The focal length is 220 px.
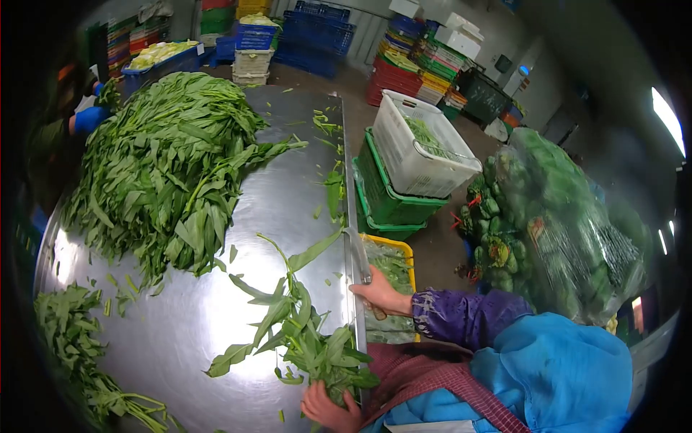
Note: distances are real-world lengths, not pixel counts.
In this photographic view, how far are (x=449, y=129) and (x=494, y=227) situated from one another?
0.72 m

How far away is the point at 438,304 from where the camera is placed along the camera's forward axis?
1.086 feet

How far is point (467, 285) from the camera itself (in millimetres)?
1504

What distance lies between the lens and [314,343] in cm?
36.8

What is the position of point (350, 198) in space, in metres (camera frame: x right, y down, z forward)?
(-0.005, -0.060, 0.590)

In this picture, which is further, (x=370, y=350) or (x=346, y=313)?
(x=370, y=350)

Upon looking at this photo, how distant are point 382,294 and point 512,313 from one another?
0.778 ft

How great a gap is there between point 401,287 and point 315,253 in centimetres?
71.1

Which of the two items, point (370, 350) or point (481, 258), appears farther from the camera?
point (481, 258)

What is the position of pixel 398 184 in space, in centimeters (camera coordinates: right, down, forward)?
(21.6, -17.4, 103.7)

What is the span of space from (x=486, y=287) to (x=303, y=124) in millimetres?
1545

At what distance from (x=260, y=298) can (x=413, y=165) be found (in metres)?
0.81

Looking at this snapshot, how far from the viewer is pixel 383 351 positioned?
55.2 centimetres

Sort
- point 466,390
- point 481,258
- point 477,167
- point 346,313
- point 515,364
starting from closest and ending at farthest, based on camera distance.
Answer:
point 515,364 → point 466,390 → point 346,313 → point 477,167 → point 481,258

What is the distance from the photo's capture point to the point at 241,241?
458 millimetres

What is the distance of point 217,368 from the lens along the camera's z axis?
0.29 metres

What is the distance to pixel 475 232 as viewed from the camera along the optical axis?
157.1cm

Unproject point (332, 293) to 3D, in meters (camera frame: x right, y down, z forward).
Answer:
(-0.045, 0.159, 0.470)

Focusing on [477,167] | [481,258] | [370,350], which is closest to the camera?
[370,350]

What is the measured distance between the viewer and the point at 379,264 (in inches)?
44.45

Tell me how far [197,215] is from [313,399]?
43.0 cm

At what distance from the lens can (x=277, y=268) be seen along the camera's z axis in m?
0.45
